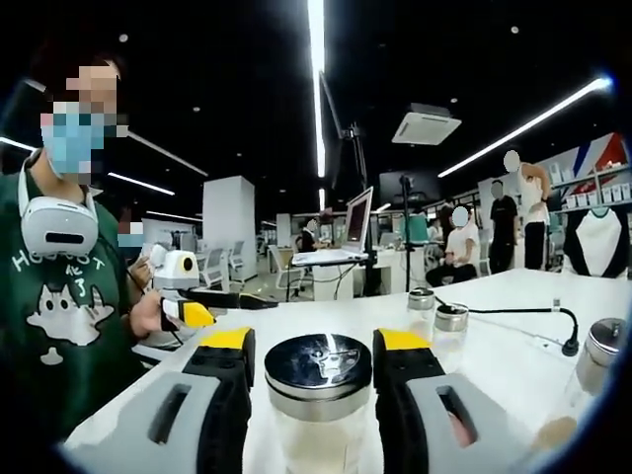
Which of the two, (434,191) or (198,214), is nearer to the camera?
(434,191)

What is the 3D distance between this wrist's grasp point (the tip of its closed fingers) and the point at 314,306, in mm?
442

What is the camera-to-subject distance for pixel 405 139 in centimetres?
284.6

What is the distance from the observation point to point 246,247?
4300 millimetres

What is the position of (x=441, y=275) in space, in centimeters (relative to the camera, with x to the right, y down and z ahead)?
(143.8, 43.2, 200.9)

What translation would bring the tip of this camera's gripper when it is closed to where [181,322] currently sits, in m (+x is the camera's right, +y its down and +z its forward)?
(-0.196, 0.064, 0.103)

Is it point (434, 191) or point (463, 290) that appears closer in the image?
point (463, 290)

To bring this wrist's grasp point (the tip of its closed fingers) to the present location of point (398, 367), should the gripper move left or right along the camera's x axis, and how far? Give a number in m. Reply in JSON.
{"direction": "right", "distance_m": 0.021}

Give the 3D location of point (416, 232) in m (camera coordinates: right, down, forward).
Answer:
(0.903, -0.036, 1.693)

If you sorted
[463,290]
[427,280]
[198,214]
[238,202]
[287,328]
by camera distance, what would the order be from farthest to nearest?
[198,214] > [238,202] > [427,280] > [463,290] > [287,328]

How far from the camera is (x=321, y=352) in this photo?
0.306 feet

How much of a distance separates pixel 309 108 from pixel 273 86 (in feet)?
2.12

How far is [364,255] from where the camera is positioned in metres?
0.70

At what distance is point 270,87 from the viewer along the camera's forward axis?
188.1 cm

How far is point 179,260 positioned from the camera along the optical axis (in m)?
0.30

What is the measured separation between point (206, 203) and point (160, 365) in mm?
4362

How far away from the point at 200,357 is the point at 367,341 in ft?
1.06

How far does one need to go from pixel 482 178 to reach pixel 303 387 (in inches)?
267.02

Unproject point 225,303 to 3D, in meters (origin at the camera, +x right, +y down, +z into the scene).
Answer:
(-0.150, 0.114, 0.320)

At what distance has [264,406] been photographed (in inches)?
6.59

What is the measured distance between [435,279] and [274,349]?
2471mm

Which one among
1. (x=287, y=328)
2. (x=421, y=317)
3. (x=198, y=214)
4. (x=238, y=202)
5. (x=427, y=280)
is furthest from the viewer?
(x=198, y=214)

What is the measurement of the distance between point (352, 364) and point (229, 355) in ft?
0.18

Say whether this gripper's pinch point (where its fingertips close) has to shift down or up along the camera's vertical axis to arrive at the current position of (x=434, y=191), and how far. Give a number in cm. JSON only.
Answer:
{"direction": "up", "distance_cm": 50.4}

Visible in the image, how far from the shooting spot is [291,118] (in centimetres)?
256.2

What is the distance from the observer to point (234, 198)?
4006mm

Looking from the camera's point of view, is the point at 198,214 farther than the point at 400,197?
Yes
